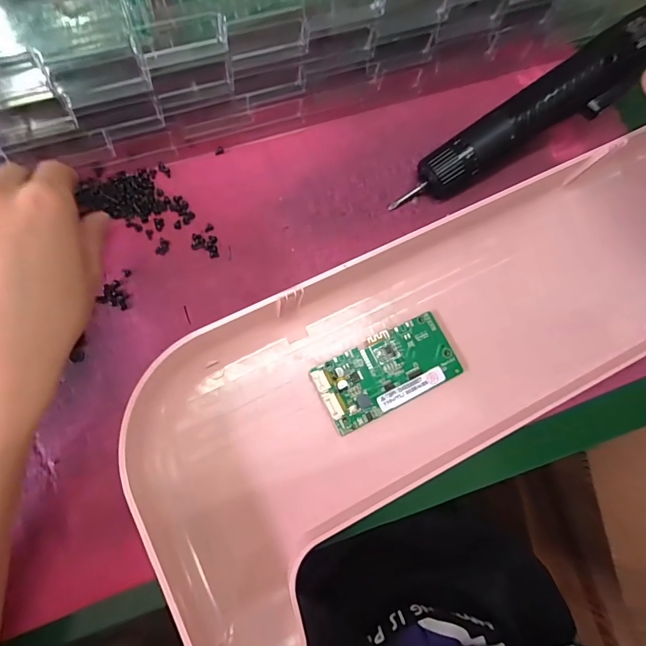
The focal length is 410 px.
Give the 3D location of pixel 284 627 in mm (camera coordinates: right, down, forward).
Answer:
(-23, 170, 228)

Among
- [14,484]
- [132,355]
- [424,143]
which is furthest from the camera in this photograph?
[424,143]

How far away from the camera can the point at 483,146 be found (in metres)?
0.30

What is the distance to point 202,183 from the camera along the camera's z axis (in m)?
0.30

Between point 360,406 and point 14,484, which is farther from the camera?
point 360,406

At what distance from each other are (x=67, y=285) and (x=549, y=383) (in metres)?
0.31

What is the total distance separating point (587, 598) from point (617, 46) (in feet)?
2.62

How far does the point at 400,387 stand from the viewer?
0.28 meters

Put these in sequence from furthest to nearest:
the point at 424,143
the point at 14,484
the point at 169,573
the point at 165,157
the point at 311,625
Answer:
the point at 311,625, the point at 424,143, the point at 165,157, the point at 169,573, the point at 14,484

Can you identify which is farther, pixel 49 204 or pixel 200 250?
pixel 200 250

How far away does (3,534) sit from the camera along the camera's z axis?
189 mm

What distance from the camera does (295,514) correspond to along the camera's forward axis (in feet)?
0.83

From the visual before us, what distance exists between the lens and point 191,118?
285mm

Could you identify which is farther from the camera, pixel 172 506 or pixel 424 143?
pixel 424 143

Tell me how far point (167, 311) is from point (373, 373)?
0.476 feet

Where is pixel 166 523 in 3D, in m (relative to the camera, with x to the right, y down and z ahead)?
(-0.091, 0.115, 0.230)

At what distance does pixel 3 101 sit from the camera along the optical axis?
236 mm

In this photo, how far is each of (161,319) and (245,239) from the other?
81 mm

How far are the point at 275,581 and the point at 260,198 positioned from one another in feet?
0.83

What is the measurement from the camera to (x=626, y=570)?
0.49m

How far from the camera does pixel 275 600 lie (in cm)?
23.5

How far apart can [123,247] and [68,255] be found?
8.1 cm

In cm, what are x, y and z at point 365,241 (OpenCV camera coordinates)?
(2.9, -6.0, 30.5)
